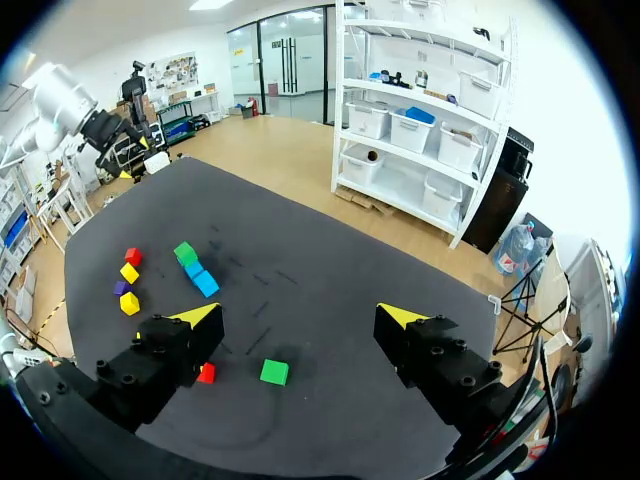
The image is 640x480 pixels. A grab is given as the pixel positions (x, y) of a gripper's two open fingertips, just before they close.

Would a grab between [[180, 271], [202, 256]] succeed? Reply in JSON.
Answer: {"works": true}

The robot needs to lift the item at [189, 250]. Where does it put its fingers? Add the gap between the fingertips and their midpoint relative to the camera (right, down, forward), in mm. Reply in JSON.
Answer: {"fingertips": [[172, 269], [212, 262]], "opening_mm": 88, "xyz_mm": [-214, 61, 349]}

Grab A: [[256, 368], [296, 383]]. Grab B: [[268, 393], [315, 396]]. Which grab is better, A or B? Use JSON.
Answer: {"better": "A", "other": "misses"}

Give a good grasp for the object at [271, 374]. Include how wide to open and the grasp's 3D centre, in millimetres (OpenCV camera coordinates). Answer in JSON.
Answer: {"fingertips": [[258, 371], [295, 376]], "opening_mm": 53, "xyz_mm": [-41, 194, 242]}

